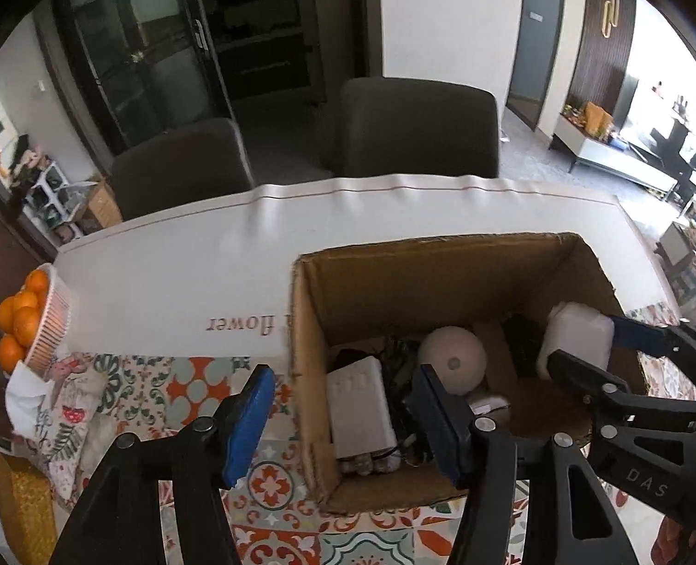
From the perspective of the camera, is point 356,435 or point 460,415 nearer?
point 460,415

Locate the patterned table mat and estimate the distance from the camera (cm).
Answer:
[273,492], 22.1 cm

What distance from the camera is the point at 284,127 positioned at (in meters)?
2.102

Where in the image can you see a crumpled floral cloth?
[66,418]

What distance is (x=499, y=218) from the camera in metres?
0.404

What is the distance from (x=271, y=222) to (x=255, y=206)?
0.053 m

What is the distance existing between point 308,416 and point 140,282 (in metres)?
0.413

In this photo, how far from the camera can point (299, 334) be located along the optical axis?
15.2 cm

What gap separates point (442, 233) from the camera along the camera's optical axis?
389 millimetres

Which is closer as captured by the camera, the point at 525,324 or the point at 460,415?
the point at 460,415

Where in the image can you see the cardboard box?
[310,400]

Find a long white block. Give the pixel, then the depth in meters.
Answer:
(358, 409), 0.203 meters

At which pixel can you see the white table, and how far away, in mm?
(185, 271), 382 mm

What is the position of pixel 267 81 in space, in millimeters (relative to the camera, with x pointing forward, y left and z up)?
(2465, 869, 2244)

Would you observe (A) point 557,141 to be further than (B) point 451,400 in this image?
Yes

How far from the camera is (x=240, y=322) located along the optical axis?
330 mm

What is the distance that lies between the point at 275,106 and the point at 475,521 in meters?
3.110

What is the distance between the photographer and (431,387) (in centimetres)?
9.3

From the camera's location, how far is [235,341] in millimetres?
316

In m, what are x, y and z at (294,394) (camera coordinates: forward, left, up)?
(0.133, 0.027, -0.056)

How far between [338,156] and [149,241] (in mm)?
446

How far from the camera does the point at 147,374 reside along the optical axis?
0.963 ft
